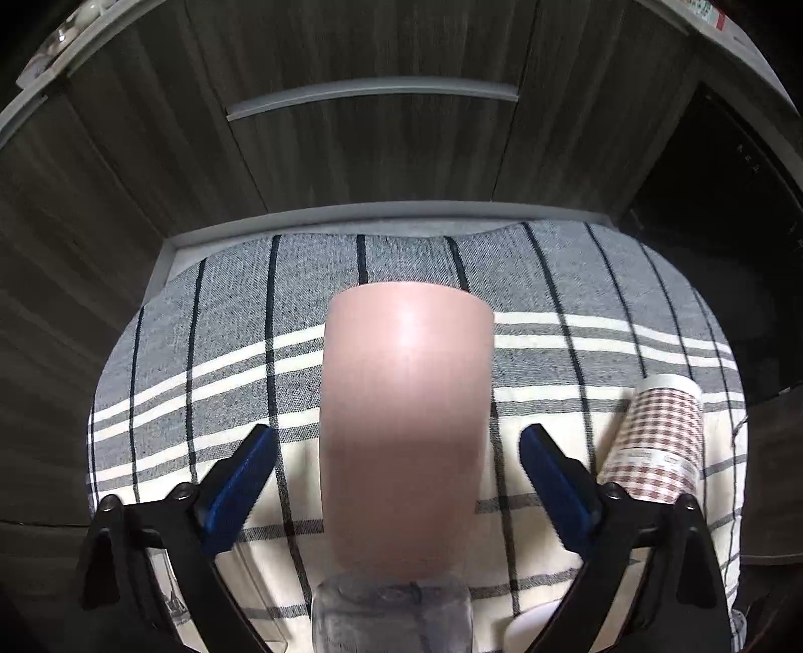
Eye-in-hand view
**Question:** How far are the patterned paper cup @ (640, 456) and the pink cylindrical cup @ (408, 352) from each other?
**Answer:** 122 millimeters

**Question:** Can you estimate how wide the pink cylindrical cup @ (408, 352) actually is?
**Answer:** 61 millimeters

**Question:** What distance separates the patterned paper cup @ (640, 456) from the camera?
**Answer:** 103 millimeters

